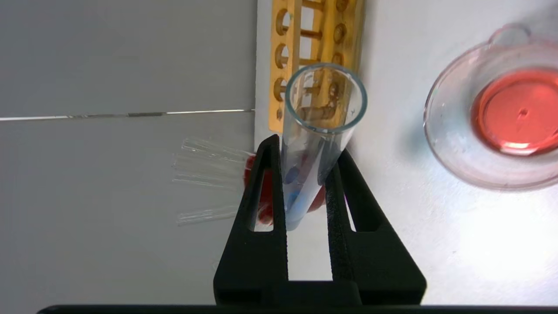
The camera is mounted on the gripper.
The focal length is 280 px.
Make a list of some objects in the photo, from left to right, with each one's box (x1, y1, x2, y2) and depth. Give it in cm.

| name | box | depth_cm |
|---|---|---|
| clear glass tube | [177, 205, 238, 226] | 48.8 |
| yellow wooden test tube rack | [269, 0, 365, 133] | 29.6 |
| clear glass beaker | [424, 24, 558, 190] | 20.1 |

